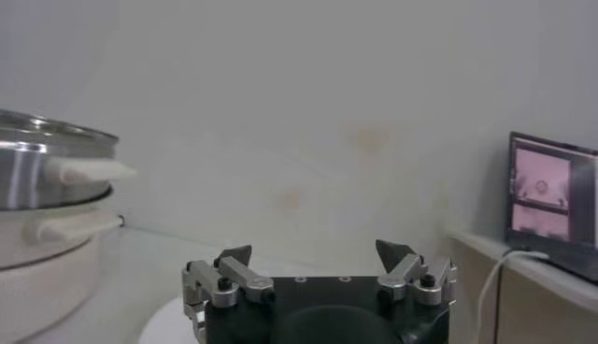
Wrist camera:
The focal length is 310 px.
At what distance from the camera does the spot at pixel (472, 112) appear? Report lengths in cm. about 73.2 centimeters
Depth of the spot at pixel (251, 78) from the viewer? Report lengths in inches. about 26.9 inches
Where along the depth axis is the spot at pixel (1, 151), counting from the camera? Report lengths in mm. about 266 millimeters
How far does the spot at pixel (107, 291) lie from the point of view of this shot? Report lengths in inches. about 17.5 inches
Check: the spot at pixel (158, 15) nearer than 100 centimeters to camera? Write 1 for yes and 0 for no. 1
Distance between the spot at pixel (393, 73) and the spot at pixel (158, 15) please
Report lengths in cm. about 54.1 centimeters
